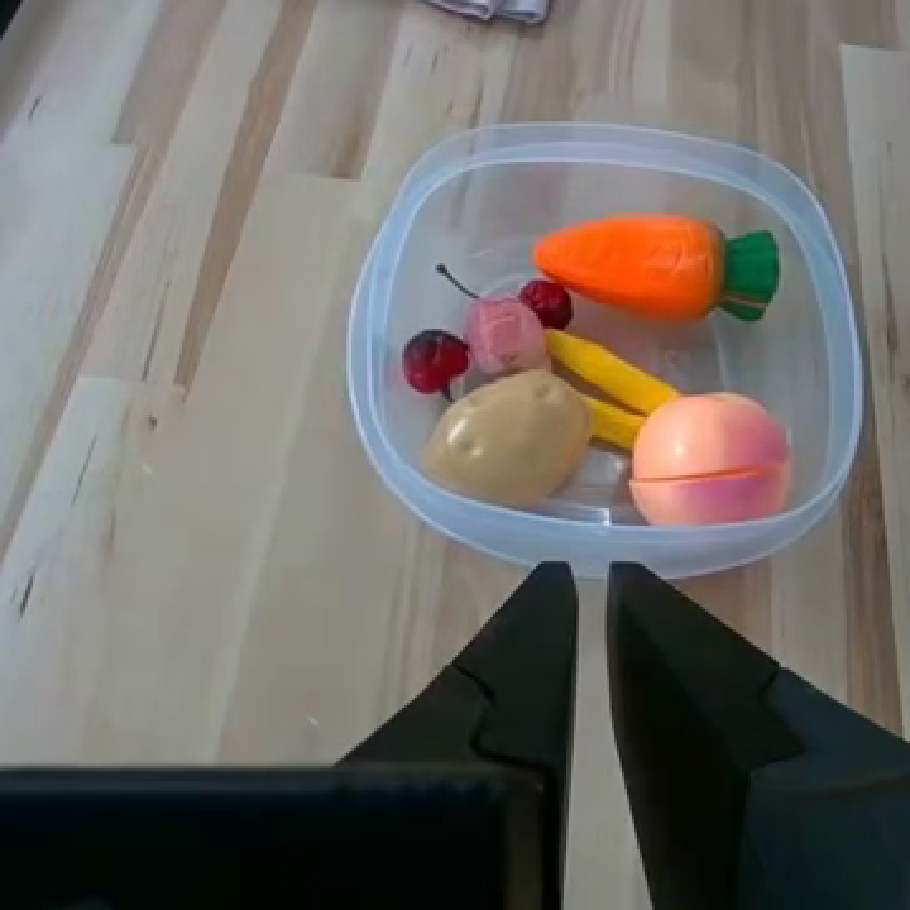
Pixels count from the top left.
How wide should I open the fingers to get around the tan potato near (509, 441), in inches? Maybe 2 in.
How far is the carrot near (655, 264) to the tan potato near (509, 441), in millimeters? Estimated: 91 mm.
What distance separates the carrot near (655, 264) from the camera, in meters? Looks like 0.30 m.
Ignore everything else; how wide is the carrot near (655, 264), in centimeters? 4 cm
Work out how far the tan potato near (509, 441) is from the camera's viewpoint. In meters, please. The tan potato near (509, 441) sits about 0.27 m away.
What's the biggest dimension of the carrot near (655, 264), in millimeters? It's 88 mm long.
